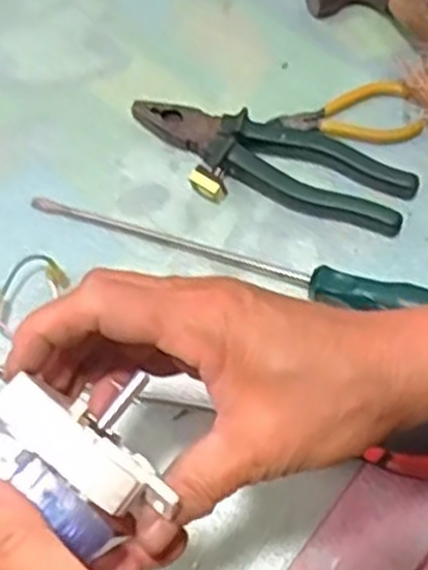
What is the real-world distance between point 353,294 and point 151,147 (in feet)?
0.578

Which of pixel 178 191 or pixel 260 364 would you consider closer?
pixel 260 364

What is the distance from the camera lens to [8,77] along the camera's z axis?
0.599 m

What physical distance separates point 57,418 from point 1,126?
0.361 metres

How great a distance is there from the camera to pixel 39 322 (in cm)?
28.6

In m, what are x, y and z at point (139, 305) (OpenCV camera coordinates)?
(-0.026, 0.007, 0.287)

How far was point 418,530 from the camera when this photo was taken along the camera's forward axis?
47.7 cm

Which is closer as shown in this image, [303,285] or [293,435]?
[293,435]

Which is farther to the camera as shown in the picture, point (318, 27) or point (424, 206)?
point (318, 27)

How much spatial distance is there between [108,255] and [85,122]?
0.347 ft

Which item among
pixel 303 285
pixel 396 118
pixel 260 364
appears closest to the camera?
pixel 260 364

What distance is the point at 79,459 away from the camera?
0.885 ft

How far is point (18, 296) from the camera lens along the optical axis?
533 millimetres

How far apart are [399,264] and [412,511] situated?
0.152 m

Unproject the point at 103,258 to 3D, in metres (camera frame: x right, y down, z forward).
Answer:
(-0.073, -0.018, 0.546)

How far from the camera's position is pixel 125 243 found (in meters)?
0.548

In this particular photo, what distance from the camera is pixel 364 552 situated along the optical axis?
0.474 metres

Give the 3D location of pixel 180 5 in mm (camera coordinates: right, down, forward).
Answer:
(-25, -211, 621)

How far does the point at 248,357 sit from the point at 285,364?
0.043 feet

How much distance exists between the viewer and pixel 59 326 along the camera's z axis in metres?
0.287

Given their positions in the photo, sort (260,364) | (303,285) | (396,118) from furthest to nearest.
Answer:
(396,118), (303,285), (260,364)

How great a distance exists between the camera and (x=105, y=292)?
286 millimetres

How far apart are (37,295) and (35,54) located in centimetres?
19.1
